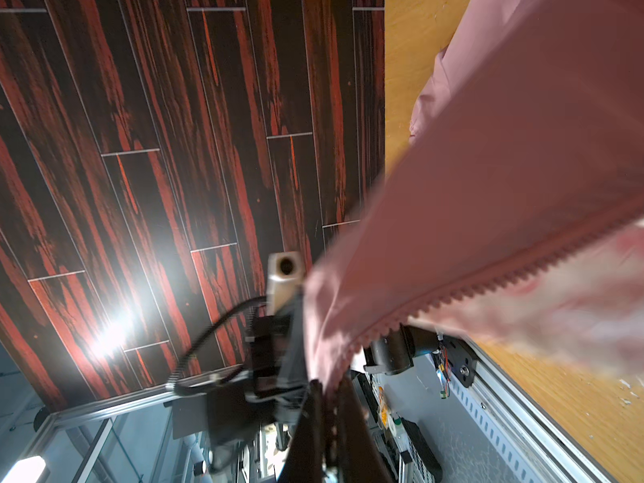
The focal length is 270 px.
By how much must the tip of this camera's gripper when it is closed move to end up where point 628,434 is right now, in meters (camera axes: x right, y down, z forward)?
(0.283, 0.118, 0.150)

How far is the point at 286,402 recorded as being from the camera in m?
0.24

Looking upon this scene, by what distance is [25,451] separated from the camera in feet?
2.16

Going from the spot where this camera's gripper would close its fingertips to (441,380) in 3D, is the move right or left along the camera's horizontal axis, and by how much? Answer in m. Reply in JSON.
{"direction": "right", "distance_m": 0.223}

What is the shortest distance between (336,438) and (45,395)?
103.3cm

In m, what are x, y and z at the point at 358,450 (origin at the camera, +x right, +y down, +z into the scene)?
(0.008, 0.045, 0.062)

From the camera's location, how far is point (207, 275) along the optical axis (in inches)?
27.97

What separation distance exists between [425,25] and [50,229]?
2.692 feet

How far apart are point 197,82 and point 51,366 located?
2.464 feet

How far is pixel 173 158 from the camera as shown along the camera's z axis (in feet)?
1.96

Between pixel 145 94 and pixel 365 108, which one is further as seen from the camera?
pixel 365 108

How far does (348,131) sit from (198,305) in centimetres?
58.2

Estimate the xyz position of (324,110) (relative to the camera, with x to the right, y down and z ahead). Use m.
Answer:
(0.007, -0.292, 0.637)

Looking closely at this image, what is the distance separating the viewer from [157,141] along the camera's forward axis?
58.0 centimetres

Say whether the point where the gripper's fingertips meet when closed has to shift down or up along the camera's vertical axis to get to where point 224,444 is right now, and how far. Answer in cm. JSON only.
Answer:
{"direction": "down", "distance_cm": 13.1}

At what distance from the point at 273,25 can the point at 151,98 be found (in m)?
0.28

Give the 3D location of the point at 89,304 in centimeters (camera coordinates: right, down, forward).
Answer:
(-56.3, 14.4, 66.7)

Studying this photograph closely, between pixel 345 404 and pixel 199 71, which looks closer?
pixel 345 404

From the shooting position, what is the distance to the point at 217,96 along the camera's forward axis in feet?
1.89

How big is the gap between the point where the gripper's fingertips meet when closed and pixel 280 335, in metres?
0.16

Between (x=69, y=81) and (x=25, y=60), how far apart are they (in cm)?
6.2

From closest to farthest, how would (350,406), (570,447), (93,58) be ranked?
1. (350,406)
2. (570,447)
3. (93,58)

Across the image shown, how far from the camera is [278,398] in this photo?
23.8 cm

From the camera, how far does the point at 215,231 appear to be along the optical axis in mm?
676

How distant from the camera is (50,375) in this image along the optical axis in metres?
0.71

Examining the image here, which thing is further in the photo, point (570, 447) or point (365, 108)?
point (365, 108)

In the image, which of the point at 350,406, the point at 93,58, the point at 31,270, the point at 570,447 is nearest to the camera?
the point at 350,406
